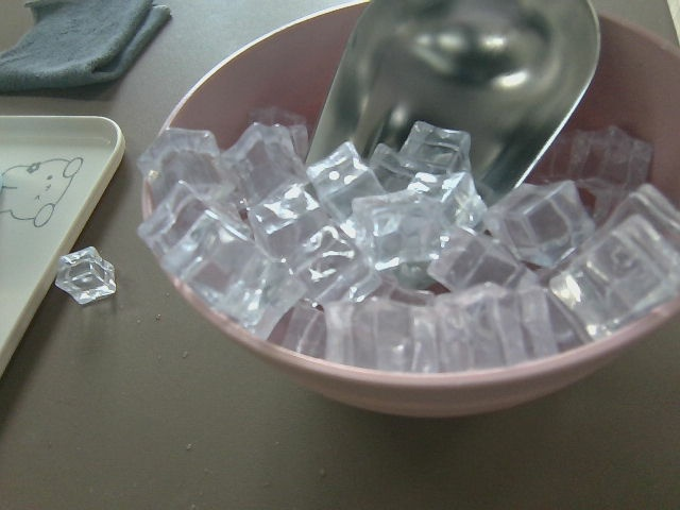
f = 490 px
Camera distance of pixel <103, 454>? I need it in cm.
I'd say 23.4 cm.
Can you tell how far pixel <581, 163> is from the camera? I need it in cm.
Maybe 20.4 cm.
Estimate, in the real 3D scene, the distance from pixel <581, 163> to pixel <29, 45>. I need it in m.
About 0.466 m apart.
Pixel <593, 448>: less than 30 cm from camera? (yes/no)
Yes
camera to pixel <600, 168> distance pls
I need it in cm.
19.9 cm or so.
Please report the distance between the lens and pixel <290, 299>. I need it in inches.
It's 6.2 in away.
